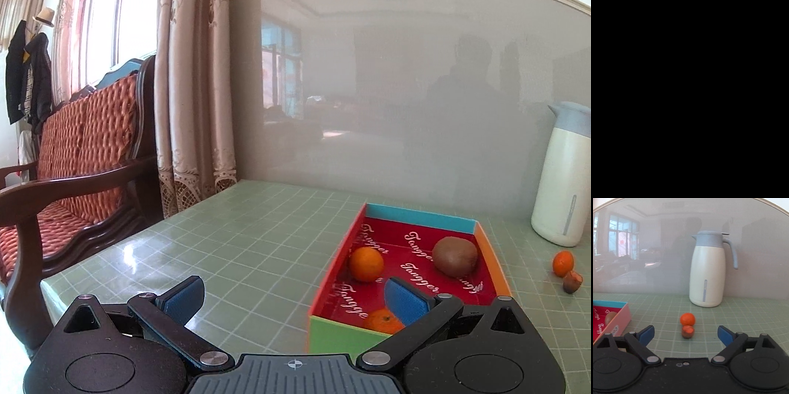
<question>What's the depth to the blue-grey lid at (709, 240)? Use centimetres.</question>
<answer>32.3 cm</answer>
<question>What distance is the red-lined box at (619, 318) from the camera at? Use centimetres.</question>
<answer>22.9 cm</answer>
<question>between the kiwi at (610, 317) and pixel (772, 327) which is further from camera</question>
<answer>pixel (772, 327)</answer>
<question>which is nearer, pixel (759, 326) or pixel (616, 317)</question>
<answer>pixel (616, 317)</answer>
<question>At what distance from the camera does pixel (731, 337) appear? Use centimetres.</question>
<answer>10.1 cm</answer>
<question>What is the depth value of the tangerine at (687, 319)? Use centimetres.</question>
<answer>27.2 cm</answer>
